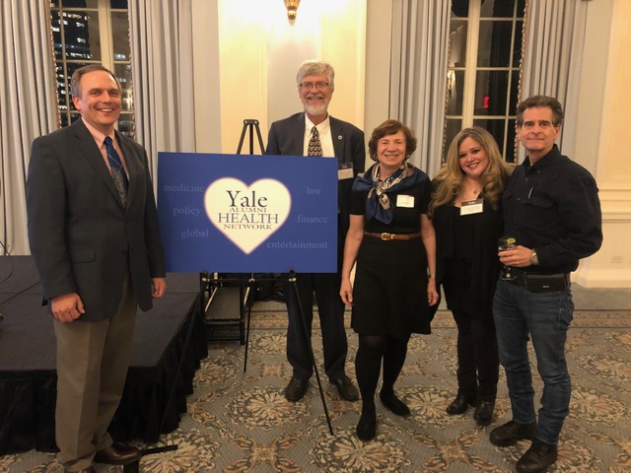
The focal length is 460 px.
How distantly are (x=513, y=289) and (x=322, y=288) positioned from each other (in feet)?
3.10

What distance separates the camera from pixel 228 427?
7.36 feet

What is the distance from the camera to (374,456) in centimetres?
202

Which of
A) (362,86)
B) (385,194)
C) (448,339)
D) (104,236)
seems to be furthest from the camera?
(362,86)

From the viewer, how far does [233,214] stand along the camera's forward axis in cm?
198

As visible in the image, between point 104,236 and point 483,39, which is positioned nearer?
point 104,236

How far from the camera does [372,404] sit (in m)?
2.15

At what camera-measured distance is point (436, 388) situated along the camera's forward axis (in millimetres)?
2617

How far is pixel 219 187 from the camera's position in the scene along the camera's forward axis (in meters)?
1.95

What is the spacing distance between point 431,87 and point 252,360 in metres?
3.22

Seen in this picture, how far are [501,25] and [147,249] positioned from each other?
4789mm

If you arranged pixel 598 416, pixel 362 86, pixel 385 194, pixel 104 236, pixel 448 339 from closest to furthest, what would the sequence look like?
pixel 104 236, pixel 385 194, pixel 598 416, pixel 448 339, pixel 362 86

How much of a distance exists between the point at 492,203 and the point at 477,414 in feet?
3.48

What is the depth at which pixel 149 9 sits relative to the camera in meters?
4.35

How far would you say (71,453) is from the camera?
5.64 ft

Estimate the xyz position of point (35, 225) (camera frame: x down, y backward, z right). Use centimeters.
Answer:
(-4, -152, -93)

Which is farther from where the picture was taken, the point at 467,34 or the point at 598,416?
the point at 467,34

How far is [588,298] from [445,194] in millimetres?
3102

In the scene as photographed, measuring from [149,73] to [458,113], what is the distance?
334 centimetres

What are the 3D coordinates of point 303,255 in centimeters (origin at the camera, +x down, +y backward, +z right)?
(9, -205, -6)

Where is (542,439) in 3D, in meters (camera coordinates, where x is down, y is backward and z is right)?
(0.84, -1.90, 0.94)

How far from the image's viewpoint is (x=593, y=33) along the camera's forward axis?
451cm

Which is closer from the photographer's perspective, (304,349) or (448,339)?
(304,349)
